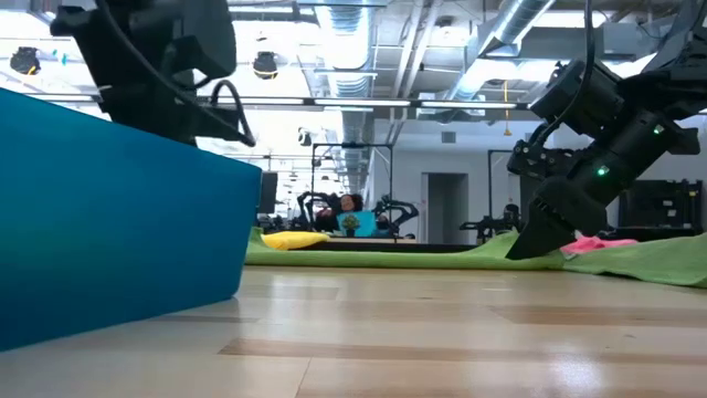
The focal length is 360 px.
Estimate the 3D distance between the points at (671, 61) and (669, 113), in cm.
5.3
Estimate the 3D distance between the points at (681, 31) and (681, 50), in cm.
4.4
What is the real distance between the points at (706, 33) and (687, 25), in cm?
2.0
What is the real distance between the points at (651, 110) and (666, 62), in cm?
4.9
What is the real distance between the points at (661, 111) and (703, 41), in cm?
7.6
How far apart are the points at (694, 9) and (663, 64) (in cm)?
6.8
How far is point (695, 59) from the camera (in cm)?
35.0
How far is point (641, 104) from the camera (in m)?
0.389
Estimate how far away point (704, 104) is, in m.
0.351
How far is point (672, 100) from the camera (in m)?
0.354
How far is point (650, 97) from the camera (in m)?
0.376
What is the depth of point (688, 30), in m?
0.372
